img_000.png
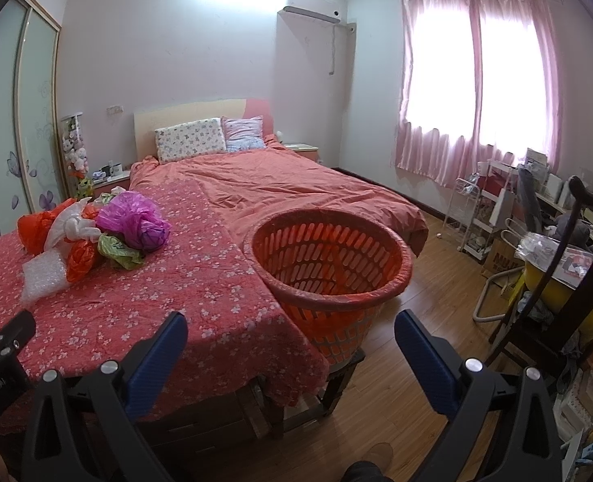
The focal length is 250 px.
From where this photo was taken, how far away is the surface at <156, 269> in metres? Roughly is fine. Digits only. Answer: 0.3
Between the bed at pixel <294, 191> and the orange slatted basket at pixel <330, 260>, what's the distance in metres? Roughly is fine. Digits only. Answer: 0.9
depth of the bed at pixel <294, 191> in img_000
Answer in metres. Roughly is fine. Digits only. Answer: 1.4
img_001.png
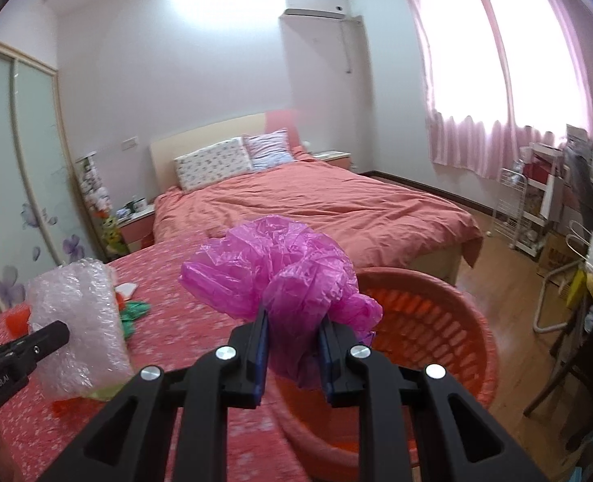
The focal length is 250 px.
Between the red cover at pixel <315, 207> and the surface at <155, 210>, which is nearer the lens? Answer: red cover at pixel <315, 207>
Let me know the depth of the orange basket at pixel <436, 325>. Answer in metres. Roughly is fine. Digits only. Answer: 0.3
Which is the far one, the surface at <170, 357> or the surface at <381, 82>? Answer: surface at <381, 82>
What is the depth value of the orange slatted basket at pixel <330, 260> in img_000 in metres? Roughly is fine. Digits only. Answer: 0.6
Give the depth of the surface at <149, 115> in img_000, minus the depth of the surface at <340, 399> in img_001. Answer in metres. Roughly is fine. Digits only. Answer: 1.8
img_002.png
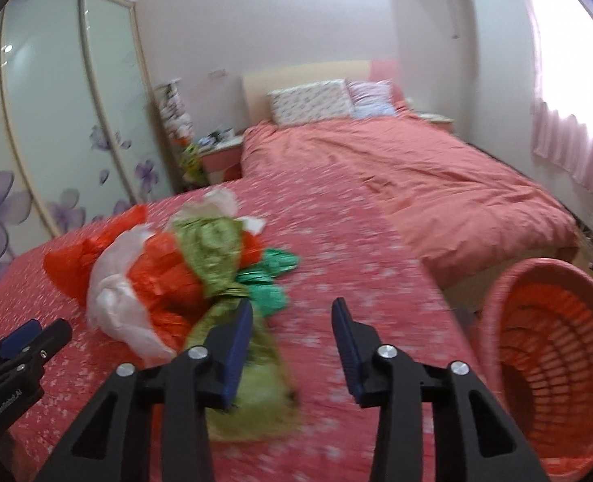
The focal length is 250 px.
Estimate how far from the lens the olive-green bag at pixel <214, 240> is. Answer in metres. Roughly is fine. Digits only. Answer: 0.2
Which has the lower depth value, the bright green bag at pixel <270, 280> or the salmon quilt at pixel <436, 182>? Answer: bright green bag
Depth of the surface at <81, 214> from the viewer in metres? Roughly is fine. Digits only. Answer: 1.0
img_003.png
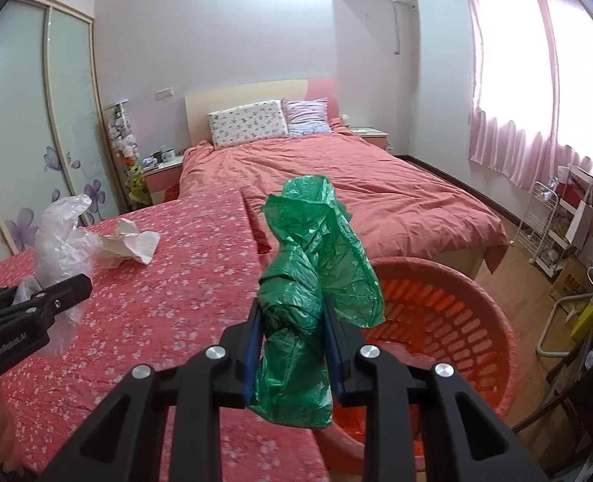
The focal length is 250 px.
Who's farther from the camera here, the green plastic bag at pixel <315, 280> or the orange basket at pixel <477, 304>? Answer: orange basket
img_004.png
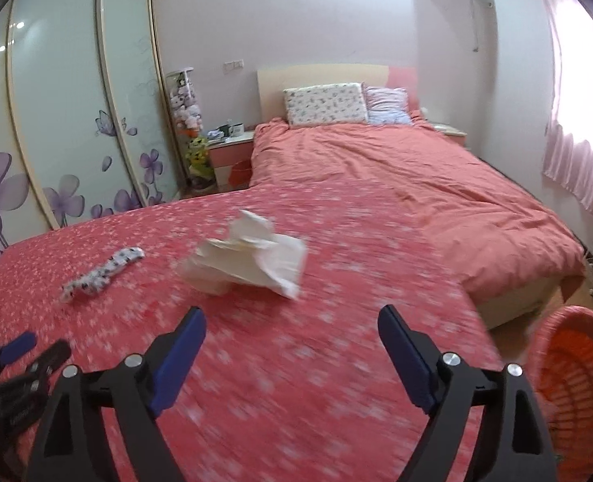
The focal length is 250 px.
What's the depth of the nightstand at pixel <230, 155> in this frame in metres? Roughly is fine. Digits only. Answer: 1.9
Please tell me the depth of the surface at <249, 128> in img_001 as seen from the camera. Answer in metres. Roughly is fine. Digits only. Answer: 2.3
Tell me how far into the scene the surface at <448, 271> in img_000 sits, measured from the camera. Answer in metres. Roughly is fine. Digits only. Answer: 1.5
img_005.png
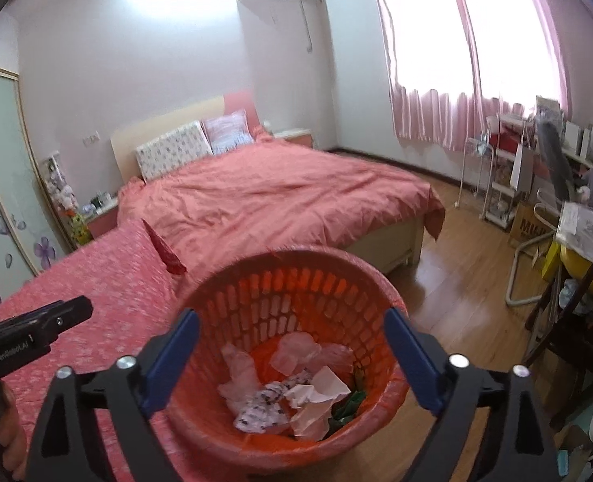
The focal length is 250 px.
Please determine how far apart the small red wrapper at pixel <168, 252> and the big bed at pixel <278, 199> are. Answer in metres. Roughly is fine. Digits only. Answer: 0.6
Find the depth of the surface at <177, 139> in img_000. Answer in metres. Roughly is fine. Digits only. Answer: 2.0
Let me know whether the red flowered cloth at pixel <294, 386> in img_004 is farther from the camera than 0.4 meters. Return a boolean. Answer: false
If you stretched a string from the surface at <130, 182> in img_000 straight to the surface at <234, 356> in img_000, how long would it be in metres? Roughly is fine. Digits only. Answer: 2.1
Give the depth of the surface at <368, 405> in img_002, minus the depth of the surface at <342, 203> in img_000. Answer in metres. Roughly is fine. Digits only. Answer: -1.1
